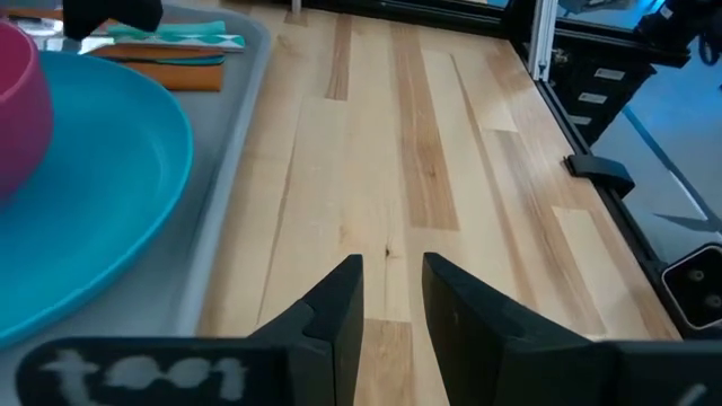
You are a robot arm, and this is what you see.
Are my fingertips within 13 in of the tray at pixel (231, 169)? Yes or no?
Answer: Yes
